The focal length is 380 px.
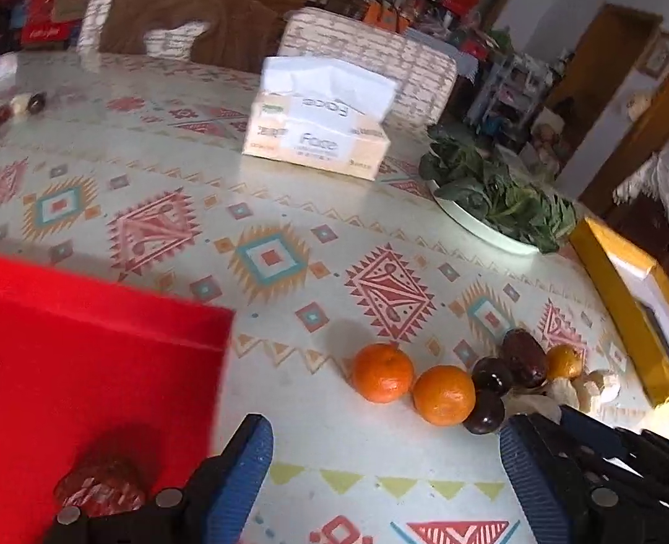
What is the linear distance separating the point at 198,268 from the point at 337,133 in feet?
0.625

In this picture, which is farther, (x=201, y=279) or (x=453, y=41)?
(x=453, y=41)

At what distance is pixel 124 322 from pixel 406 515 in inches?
7.08

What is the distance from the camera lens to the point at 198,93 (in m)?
0.452

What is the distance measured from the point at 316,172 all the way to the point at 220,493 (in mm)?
337

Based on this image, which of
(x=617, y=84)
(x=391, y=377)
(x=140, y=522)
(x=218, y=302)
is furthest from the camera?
(x=617, y=84)

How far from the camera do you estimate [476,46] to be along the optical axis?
2289mm

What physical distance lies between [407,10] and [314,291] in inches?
112.29

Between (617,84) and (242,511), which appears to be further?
(617,84)

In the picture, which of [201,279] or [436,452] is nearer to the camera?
[436,452]

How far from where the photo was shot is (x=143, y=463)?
0.143 meters

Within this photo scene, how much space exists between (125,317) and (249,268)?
95 millimetres

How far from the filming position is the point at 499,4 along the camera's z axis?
3.476 m

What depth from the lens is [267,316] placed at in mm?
230

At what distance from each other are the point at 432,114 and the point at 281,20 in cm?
42.4

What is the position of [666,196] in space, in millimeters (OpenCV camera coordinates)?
(1450, -402, 1201)

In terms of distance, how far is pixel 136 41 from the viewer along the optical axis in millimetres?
656

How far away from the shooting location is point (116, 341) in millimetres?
181

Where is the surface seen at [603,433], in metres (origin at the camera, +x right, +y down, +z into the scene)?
(0.157, 0.093, 0.168)

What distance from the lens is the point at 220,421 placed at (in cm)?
17.3

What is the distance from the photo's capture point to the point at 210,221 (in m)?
0.277

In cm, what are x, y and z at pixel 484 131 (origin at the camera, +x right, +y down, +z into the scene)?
(146.3, -147.2, 348.1)

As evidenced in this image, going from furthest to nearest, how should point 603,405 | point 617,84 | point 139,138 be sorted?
point 617,84, point 139,138, point 603,405
